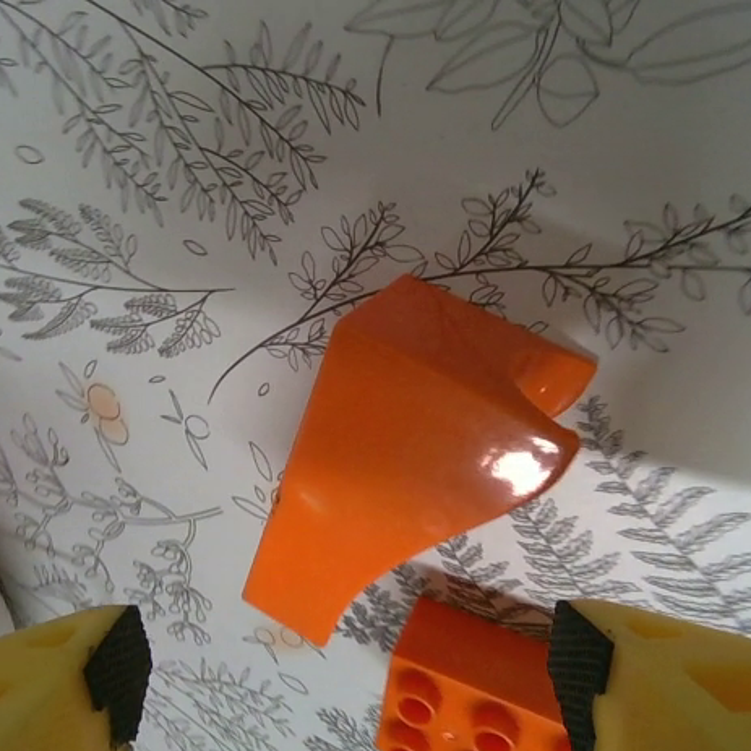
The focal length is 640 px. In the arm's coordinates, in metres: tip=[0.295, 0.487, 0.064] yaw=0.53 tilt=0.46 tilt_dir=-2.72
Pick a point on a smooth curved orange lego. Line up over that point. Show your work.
Smooth curved orange lego: pixel (411, 440)
Spot straight below the gripper: (385, 574)
Error right in the picture ≈ 0.004 m
Error up in the picture ≈ 0.026 m
Picture right, in the arm's axes = (cos(yaw), sin(yaw)) = (cos(0.53), sin(0.53)) = (0.863, 0.506)
Picture up, in the arm's axes = (-sin(yaw), cos(yaw)) = (-0.506, 0.863)
Move = error right × picture right + error up × picture up = 0.004 × (0.863, 0.506) + 0.026 × (-0.506, 0.863) = (-0.010, 0.024) m
New position = tip + move = (0.295, 0.487) + (-0.010, 0.024) = (0.285, 0.511) m
Distance to move = √((-0.010)² + 0.024²) = 0.026 m
Already lined up (within 0.02 m)? 0.026 ≥ 0.02, so no
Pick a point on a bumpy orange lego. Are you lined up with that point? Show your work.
Bumpy orange lego: pixel (476, 706)
Spot straight below the gripper: (385, 574)
Error right in the picture ≈ 0.014 m
Error up in the picture ≈ -0.039 m
Picture right, in the arm's axes = (cos(yaw), sin(yaw)) = (cos(0.53), sin(0.53)) = (0.863, 0.506)
Picture up, in the arm's axes = (-sin(yaw), cos(yaw)) = (-0.506, 0.863)
Move = error right × picture right + error up × picture up = 0.014 × (0.863, 0.506) + (-0.039) × (-0.506, 0.863) = (0.032, -0.027) m
New position = tip + move = (0.295, 0.487) + (0.032, -0.027) = (0.327, 0.460) m
Distance to move = √(0.032² + (-0.027)²) = 0.042 m
Lined up (within 0.02 m)? 0.042 ≥ 0.02, so no
